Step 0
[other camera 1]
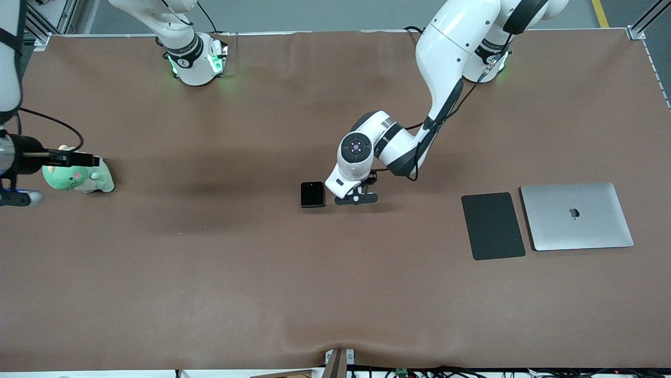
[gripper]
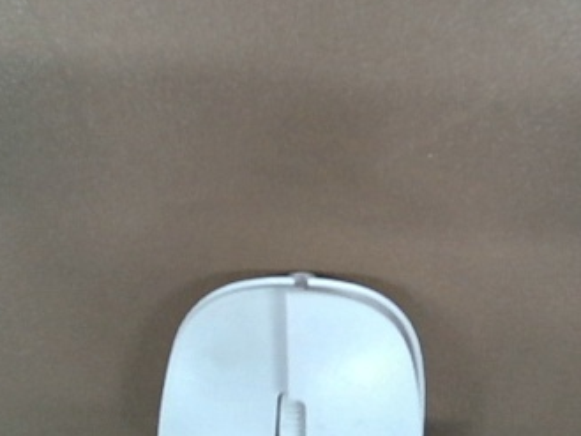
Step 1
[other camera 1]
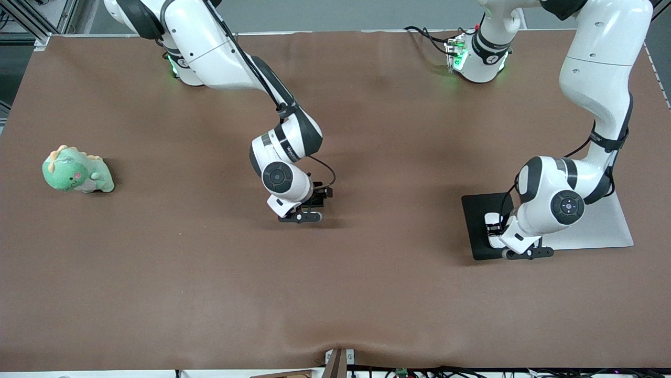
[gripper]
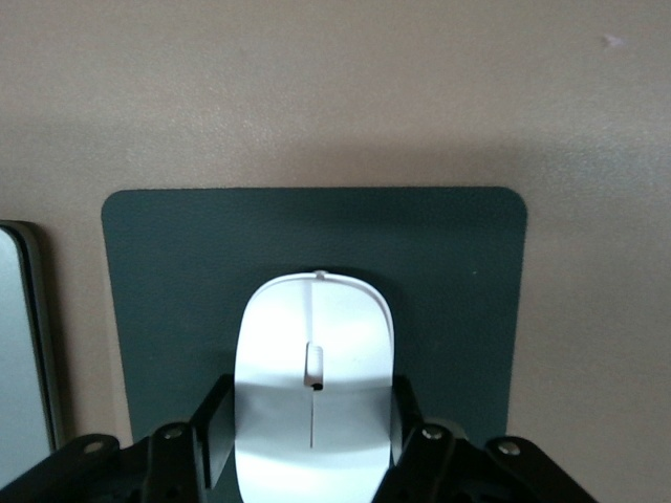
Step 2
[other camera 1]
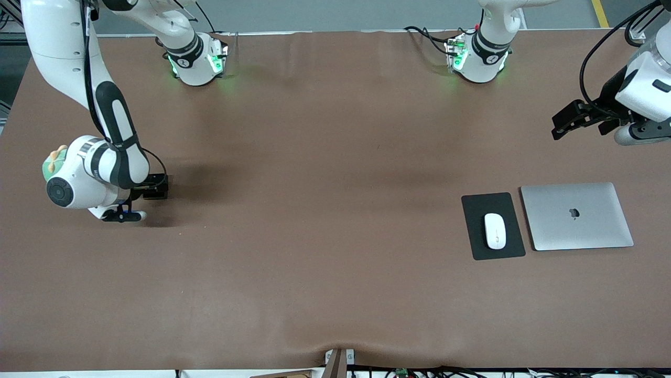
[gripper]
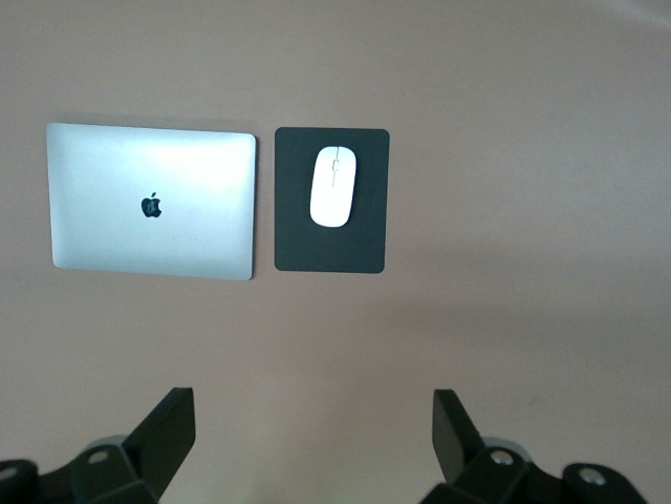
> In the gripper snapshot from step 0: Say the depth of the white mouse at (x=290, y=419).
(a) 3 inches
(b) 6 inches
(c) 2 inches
(b) 6 inches
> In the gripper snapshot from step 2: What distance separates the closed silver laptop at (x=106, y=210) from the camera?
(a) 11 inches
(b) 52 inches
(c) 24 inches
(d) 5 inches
(c) 24 inches
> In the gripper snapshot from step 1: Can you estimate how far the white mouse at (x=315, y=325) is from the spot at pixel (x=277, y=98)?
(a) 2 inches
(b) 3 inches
(b) 3 inches
